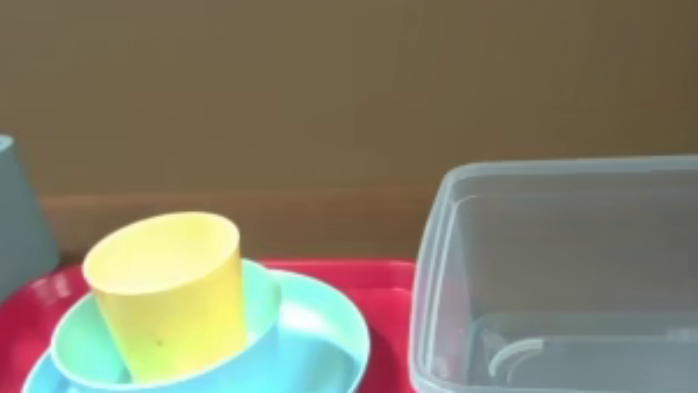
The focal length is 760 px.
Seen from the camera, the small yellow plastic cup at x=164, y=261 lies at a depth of three hundred fifty-two millimetres.
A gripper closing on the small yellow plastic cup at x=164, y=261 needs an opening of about sixty-four millimetres.
